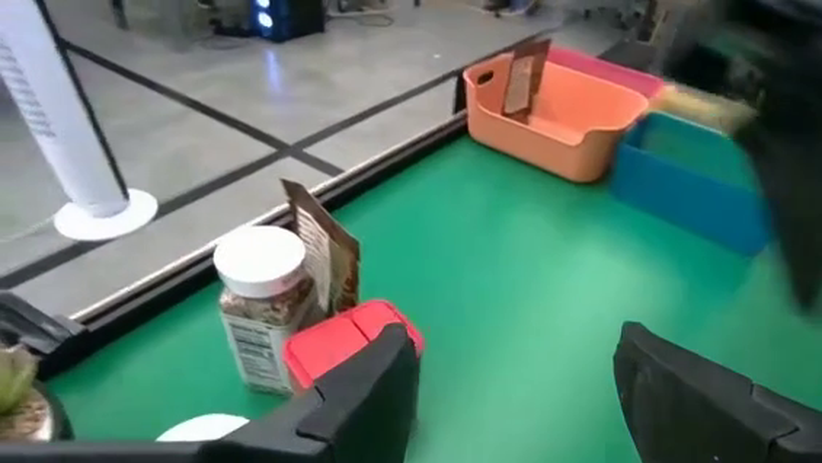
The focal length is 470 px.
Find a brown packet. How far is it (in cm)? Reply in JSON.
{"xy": [525, 74], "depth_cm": 58.0}
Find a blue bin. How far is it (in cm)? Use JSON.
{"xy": [684, 176], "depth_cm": 50.3}
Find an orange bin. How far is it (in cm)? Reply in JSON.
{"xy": [587, 108], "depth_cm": 64.6}
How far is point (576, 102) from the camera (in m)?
0.649
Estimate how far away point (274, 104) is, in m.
2.647
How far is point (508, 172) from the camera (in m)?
0.579
